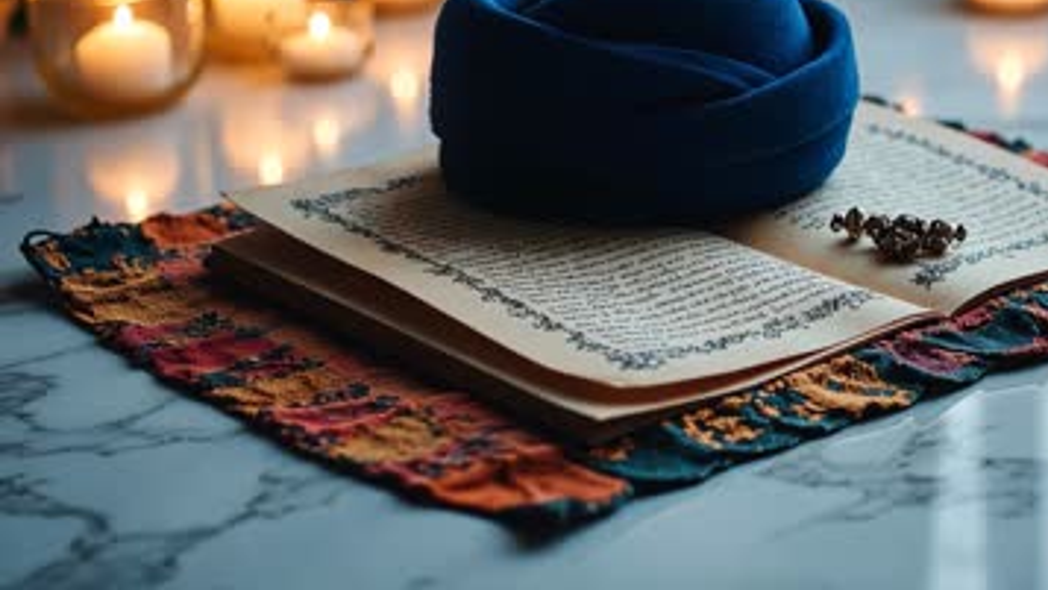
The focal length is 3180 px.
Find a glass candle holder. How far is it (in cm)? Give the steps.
Position in the image: (115, 30)
Opposite edges: (30, 33), (204, 30)
Size in the image = √((204 - 30)² + (33 - 30)²) = 174 px
True size ≈ 9.3 cm
Depth = focal length · true size / size in the image = 3180 · 9.3 / 174 = 170.0 cm
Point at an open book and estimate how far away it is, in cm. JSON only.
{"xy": [661, 283], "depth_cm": 140.1}
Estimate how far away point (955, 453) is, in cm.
129.4
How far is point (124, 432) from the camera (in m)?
1.317
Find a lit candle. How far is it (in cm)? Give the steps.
Position in the image: (124, 60)
Opposite edges: (74, 57), (171, 60)
Size in the image = √((171 - 74)² + (60 - 57)²) = 97 px
True size ≈ 5.2 cm
Depth = focal length · true size / size in the image = 3180 · 5.2 / 97 = 170.5 cm
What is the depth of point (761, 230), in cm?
147.0
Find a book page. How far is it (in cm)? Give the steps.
Position in the image: (576, 280)
Opposite edges: (236, 198), (917, 315)
Size in the image = √((917 - 236)² + (315 - 198)²) = 691 px
True size ≈ 30.3 cm
Depth = focal length · true size / size in the image = 3180 · 30.3 / 691 = 139.4 cm
